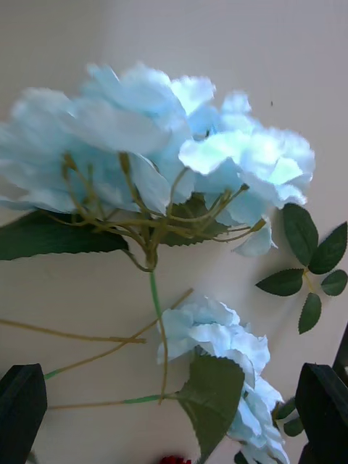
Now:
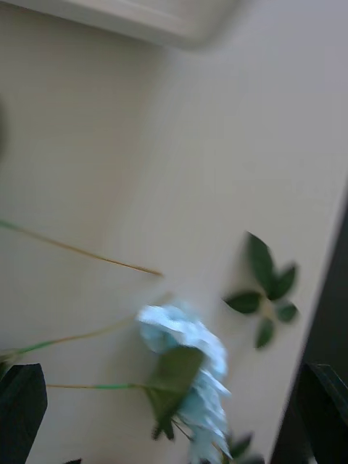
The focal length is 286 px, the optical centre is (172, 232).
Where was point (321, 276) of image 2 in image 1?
out of view
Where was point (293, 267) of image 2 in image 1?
[342, 231]
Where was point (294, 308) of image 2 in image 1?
[345, 277]
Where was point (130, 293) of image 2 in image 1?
[141, 296]
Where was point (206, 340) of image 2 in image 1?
[242, 348]
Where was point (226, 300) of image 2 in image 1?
[259, 284]
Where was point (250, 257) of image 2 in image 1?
[287, 228]
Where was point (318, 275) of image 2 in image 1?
out of view
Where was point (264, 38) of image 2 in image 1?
out of view
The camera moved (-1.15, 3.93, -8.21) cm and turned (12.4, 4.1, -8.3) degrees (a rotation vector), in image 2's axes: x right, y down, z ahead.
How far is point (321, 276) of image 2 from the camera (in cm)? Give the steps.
In image 1: out of view, so can't triangulate
Depth ≈ 39.6 cm
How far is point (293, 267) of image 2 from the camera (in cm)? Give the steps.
In image 1: (342, 231)
Lens distortion: small
Corrected for the turn = (342, 231) rotated by (-12.4, -4.1, 8.3) degrees = (314, 316)
Disparity in y = 316 - 267 = 49 px
Pixels from centre = 316 - 232 = 84 px
Depth = (focal length × move down - pixels from centre × move ahead) / disparity = (286 × 3.93 - 84 × (-8.21)) / 49 = (1123.98 - (-689.64)) / 49 = 1813.62 / 49 = 37.0 cm
